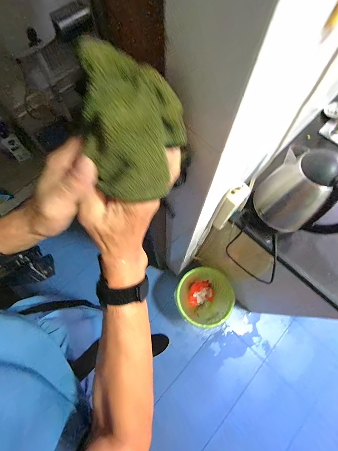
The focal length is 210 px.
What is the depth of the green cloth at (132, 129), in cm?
19.0
